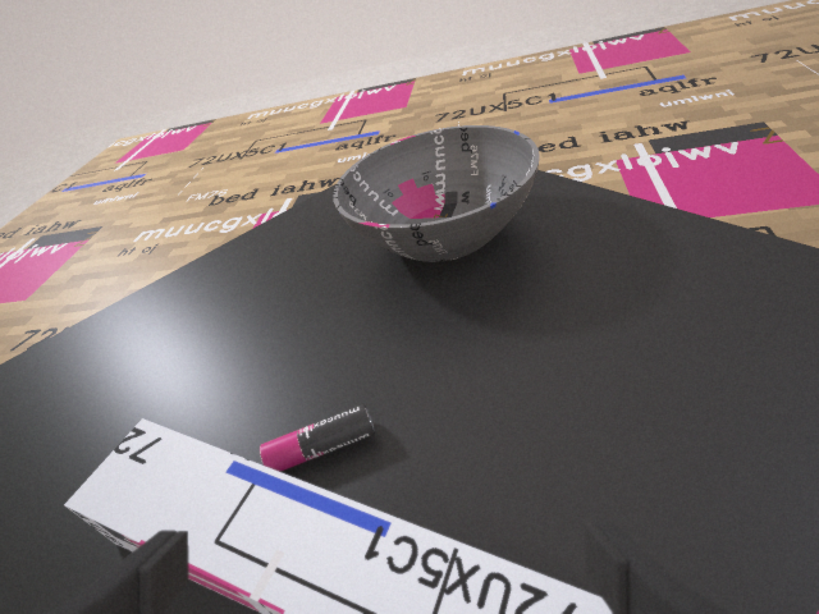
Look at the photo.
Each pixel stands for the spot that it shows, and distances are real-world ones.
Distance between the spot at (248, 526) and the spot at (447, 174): 27.3 cm
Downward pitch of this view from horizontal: 39°
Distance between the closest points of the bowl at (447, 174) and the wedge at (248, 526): 13.9 cm
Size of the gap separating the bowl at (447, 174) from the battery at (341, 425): 9.7 cm
